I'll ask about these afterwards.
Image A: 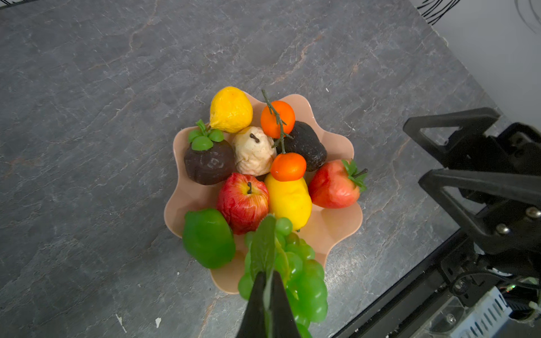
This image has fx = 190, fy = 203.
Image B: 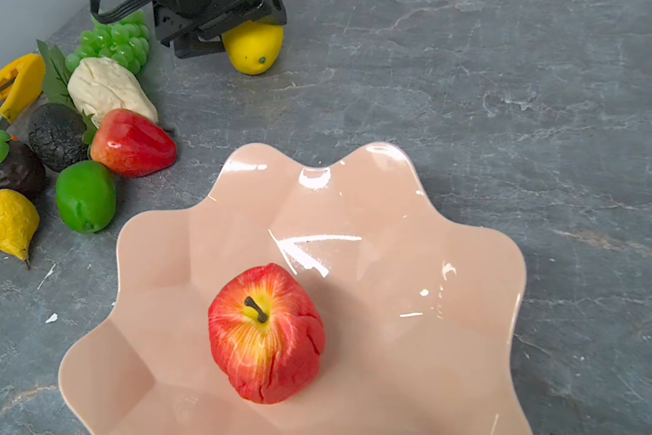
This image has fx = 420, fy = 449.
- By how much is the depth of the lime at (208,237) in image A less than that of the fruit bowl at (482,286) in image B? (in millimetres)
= 29
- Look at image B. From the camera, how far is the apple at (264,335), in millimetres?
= 217
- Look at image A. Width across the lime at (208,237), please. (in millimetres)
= 51
